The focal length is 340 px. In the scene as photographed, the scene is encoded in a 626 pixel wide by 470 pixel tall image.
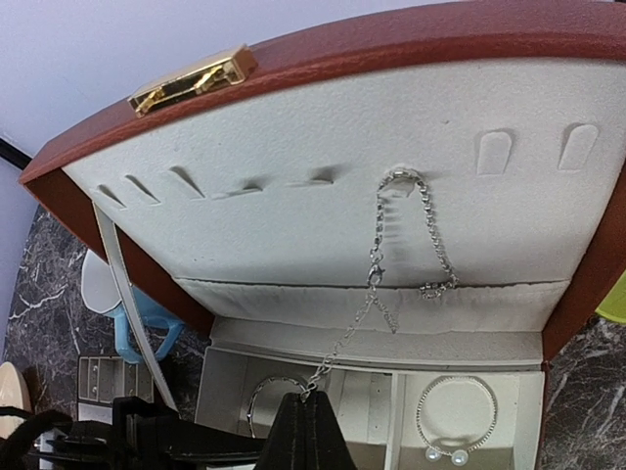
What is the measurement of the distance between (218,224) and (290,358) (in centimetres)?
10.8

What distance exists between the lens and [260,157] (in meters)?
0.10

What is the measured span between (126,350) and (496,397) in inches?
10.48

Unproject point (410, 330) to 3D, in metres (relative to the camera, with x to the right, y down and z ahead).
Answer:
(0.059, 0.053, 0.176)

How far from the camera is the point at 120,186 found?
0.13 m

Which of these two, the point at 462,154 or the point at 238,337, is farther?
the point at 238,337

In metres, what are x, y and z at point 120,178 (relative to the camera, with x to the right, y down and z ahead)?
(-0.077, -0.024, 0.125)

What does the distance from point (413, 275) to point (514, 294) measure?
0.05 meters

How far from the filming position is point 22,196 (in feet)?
2.07

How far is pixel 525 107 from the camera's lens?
6.4 centimetres

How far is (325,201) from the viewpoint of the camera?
110 millimetres

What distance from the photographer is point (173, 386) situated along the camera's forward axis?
29.8 cm

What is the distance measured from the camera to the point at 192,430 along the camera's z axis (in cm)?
13.6

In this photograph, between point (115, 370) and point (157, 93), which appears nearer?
point (157, 93)

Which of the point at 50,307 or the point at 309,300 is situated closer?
the point at 309,300

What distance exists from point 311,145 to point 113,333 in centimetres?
38.8

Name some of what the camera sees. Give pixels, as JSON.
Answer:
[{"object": "fine chain", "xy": [431, 227]}, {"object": "pearl-ended bangle", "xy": [457, 420]}]

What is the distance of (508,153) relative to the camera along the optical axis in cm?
7.6
